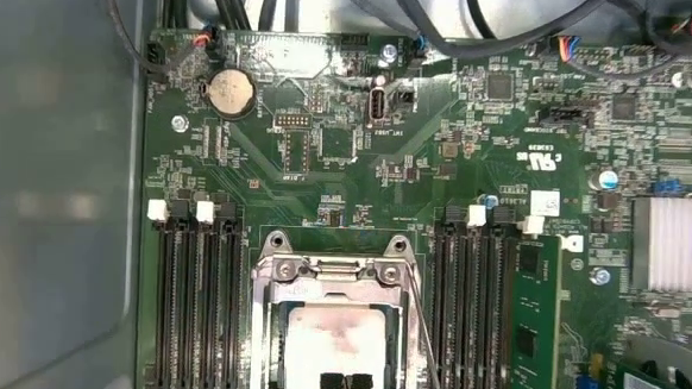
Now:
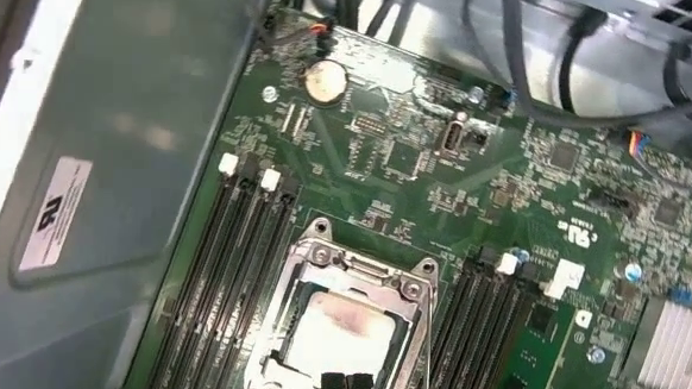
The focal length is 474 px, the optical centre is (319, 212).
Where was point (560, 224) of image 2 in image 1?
[519, 155]
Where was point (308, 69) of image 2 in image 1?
[209, 85]
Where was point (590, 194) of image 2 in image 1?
[539, 115]
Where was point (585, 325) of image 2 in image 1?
[579, 249]
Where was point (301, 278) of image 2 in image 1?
[273, 301]
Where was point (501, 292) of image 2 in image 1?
[481, 245]
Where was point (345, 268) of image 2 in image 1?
[314, 275]
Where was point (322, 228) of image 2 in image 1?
[279, 242]
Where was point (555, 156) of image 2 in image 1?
[491, 88]
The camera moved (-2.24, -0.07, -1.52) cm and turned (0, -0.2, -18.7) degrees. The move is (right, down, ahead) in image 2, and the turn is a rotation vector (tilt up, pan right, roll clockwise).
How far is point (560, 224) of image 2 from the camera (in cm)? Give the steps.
In image 1: (519, 155)
Lens distortion: small
With the camera's turn undone = (519, 155) rotated by (0, 0.2, 18.7) degrees = (529, 222)
Disparity in x = 529 - 560 = -31 px
Pixels from centre = 529 - 319 = 210 px
Depth = (focal length · move right - pixels from centre · move ahead) / disparity = (474 · (-2.24) - 210 · (-1.52)) / (-31) = (-1061.76 - (-319.2)) / (-31) = -742.56 / (-31) = 24.0 cm
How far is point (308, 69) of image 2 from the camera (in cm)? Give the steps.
In image 1: (209, 85)
Lens distortion: small
With the camera's turn undone = (209, 85) rotated by (0, 0.2, 18.7) degrees = (257, 57)
Disparity in x = 257 - 308 = -51 px
Pixels from centre = 257 - 319 = -62 px
Depth = (focal length · move right - pixels from centre · move ahead) / disparity = (474 · (-2.24) - (-62) · (-1.52)) / (-51) = (-1061.76 - 94.24) / (-51) = -1156 / (-51) = 22.7 cm
